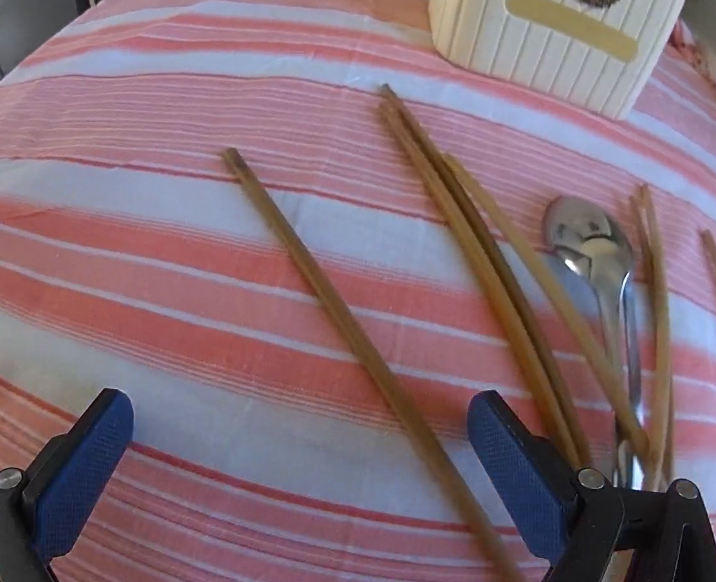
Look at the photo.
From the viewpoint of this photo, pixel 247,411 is 4.4 inches away.
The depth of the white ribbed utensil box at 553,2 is 6.7 inches.
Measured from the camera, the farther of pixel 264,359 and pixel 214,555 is pixel 264,359.
